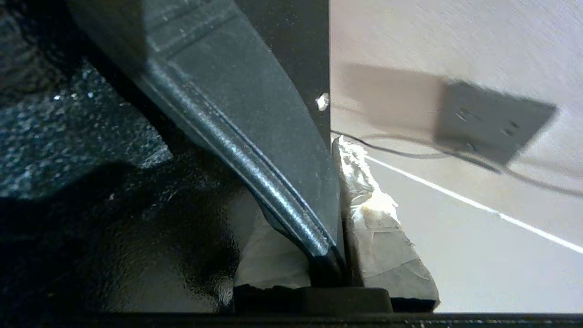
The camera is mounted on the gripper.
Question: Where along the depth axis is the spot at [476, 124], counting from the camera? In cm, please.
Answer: Approx. 32.5 centimeters.

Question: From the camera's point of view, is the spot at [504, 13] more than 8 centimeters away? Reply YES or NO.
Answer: YES.

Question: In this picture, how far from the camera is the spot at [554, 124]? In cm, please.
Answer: Approx. 26.4 centimeters.

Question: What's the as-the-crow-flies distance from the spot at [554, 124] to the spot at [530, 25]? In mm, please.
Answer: Approx. 121 millimeters.

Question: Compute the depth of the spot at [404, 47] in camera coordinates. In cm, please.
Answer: Approx. 27.1 centimeters.

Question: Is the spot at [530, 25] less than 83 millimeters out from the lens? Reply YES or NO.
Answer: NO.

